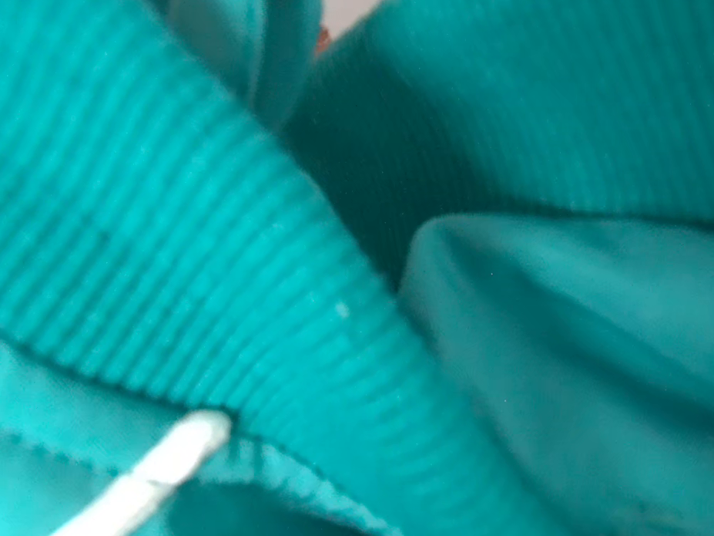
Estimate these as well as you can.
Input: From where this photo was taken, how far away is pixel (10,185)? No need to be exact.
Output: About 2 inches from the camera.
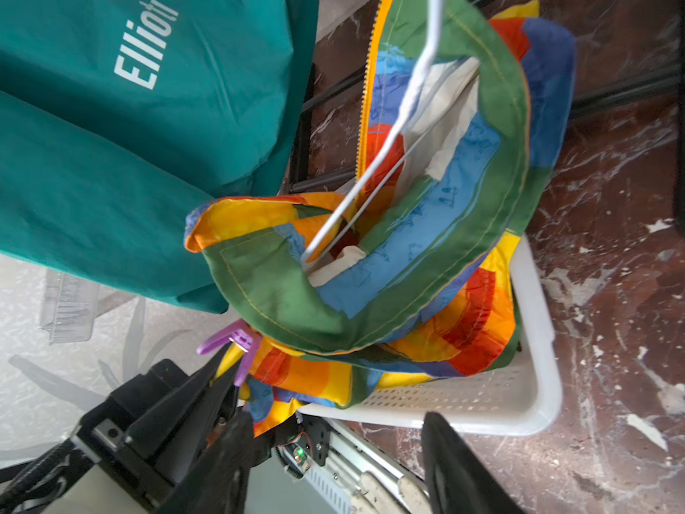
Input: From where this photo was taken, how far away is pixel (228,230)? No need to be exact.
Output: About 7 inches from the camera.
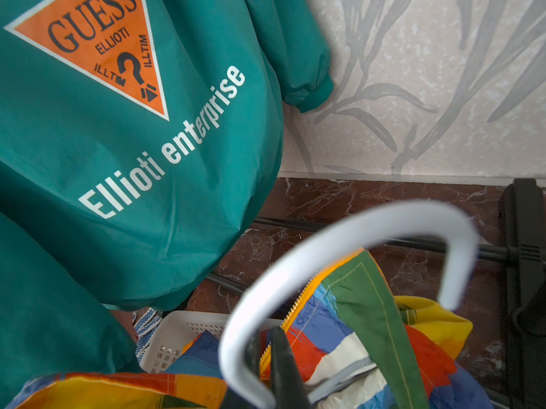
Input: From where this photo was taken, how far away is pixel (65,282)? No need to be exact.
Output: About 7 inches from the camera.
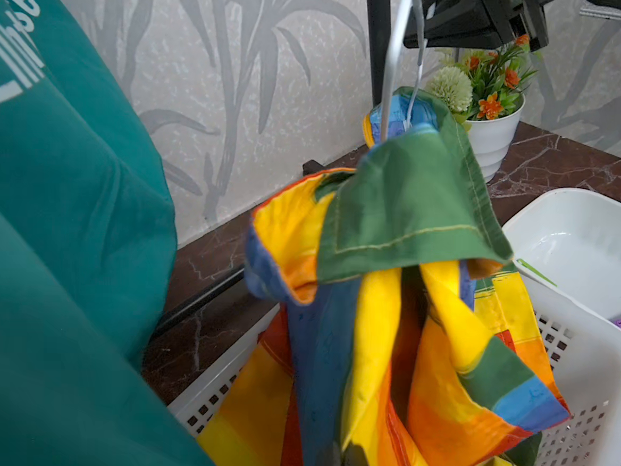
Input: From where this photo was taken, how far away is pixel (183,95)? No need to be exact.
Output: About 21 inches from the camera.
